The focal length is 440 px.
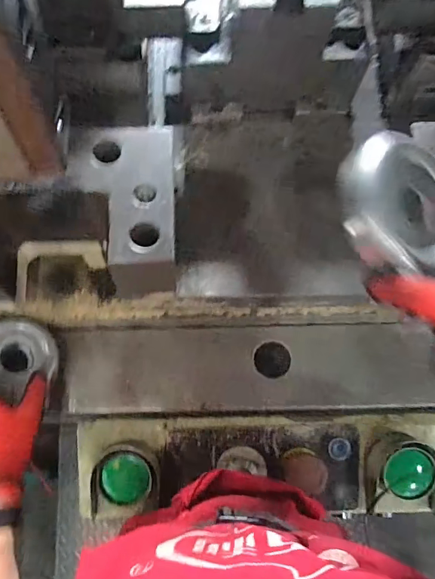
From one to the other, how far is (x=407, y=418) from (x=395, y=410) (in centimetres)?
1.8

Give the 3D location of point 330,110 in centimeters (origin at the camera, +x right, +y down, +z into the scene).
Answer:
(12.6, -19.7, 55.0)

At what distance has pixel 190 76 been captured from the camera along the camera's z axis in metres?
0.524

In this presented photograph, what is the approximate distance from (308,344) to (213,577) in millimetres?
384

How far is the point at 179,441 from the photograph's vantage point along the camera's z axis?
22.14 inches

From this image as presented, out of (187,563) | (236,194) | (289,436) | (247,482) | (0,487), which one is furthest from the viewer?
(289,436)

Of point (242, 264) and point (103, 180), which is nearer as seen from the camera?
point (103, 180)

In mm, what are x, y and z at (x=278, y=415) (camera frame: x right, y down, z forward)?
(82, 170, 583)

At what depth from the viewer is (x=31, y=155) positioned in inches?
9.83

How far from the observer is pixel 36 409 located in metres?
0.432

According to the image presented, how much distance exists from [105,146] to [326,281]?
261 mm

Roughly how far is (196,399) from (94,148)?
32.8 centimetres

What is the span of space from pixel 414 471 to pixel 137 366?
40.7 cm

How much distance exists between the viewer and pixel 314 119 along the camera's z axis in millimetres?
549

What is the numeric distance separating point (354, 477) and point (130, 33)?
574 millimetres

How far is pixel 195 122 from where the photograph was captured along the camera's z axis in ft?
1.775

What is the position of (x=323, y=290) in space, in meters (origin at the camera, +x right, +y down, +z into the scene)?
(0.113, 0.004, 0.493)

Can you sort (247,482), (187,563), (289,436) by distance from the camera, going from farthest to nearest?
(289,436) > (247,482) > (187,563)

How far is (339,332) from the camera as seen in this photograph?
589 millimetres

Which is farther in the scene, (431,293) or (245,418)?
(245,418)

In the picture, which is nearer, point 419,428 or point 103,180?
point 103,180

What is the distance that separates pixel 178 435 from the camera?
564 millimetres

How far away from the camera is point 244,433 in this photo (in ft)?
1.883
